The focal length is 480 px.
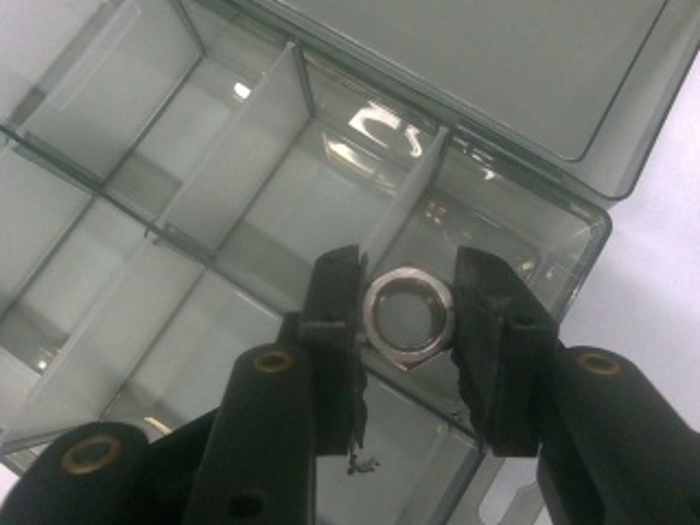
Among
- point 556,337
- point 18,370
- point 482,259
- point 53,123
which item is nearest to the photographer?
point 556,337

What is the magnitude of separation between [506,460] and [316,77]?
0.435 feet

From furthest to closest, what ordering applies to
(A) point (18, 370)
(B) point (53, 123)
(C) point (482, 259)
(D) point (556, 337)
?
(A) point (18, 370) → (B) point (53, 123) → (C) point (482, 259) → (D) point (556, 337)

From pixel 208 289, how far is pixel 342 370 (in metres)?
0.096

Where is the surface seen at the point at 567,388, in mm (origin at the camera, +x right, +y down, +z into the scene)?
(30, 17, 64)

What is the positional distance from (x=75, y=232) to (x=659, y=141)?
205mm

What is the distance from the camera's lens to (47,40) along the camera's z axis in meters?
0.181

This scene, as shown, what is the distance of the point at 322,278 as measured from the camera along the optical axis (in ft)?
0.292

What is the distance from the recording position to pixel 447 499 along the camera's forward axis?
11.0cm

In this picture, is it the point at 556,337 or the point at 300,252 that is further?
the point at 300,252

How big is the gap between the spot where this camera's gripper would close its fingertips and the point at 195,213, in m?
0.062

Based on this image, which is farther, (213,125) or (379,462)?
(213,125)

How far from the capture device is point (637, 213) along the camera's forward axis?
0.158 metres

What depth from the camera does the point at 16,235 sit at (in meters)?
0.147

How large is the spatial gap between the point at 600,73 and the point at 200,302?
0.159 m

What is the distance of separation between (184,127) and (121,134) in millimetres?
21

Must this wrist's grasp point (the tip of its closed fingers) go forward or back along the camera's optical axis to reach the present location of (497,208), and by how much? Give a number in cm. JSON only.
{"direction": "forward", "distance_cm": 4.1}

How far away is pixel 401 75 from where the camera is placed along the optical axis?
166mm

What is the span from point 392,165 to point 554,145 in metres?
0.055

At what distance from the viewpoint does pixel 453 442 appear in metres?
0.146

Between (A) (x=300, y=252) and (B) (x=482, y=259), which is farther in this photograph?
(A) (x=300, y=252)

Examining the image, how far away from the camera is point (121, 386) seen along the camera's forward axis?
0.155 meters

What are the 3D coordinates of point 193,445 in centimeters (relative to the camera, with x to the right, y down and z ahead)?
(-2.1, 2.4, 6.4)

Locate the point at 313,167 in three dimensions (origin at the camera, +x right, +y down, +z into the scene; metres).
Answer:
(-0.012, -0.033, 0.165)

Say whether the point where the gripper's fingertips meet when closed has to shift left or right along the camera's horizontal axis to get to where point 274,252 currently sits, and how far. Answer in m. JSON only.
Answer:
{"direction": "left", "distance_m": 0.036}

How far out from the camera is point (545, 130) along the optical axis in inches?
6.32

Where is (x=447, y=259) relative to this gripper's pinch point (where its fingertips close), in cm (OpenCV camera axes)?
(2.1, -0.7, 4.4)
